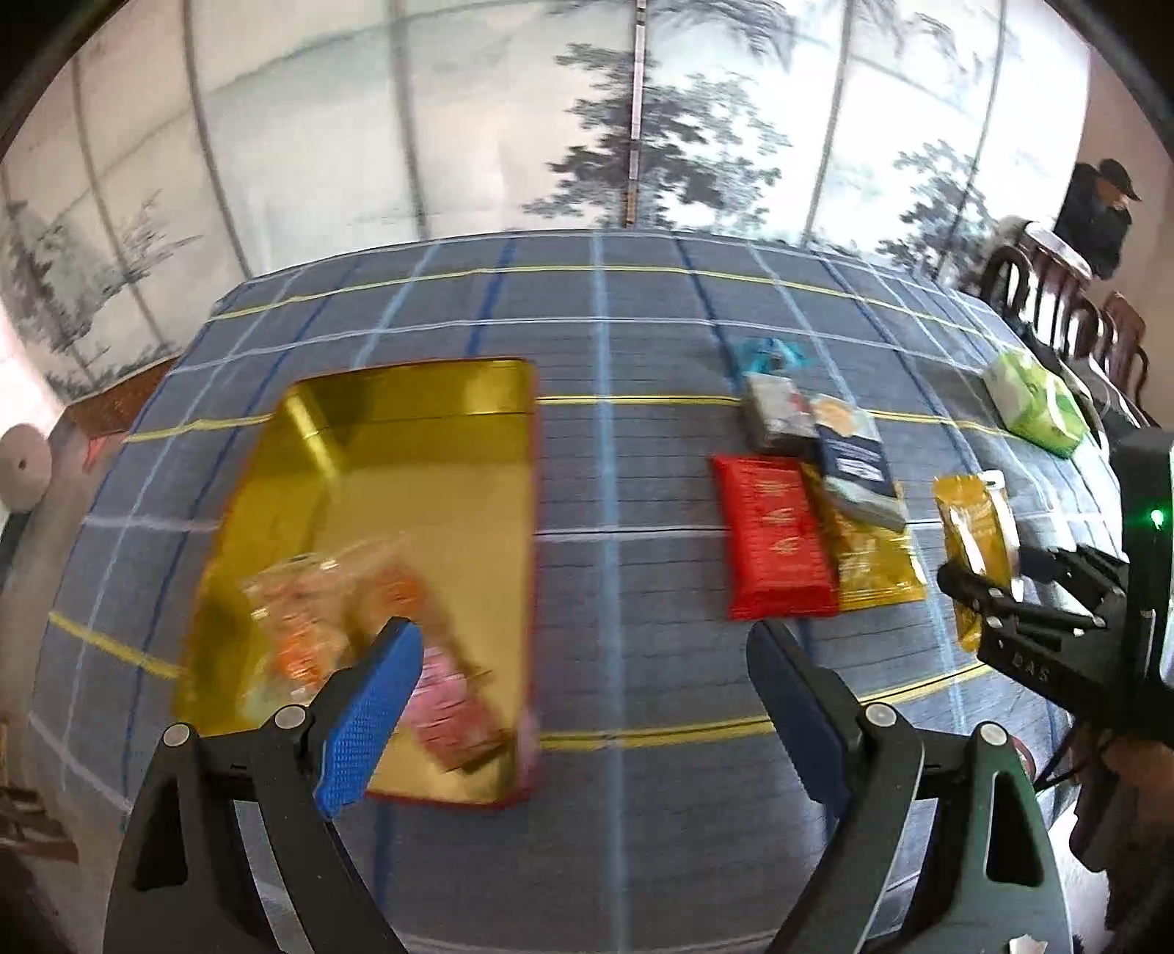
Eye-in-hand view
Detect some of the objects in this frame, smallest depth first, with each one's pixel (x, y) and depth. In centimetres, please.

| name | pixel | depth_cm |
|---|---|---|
| red snack packet | [456, 726] | 15.6 |
| clear plastic snack bag | [300, 602] | 18.0 |
| clear plastic snack bag | [387, 583] | 20.4 |
| red snack packet | [778, 559] | 22.3 |
| yellow plastic tray | [441, 456] | 27.9 |
| blue plastic wrapper | [776, 356] | 31.6 |

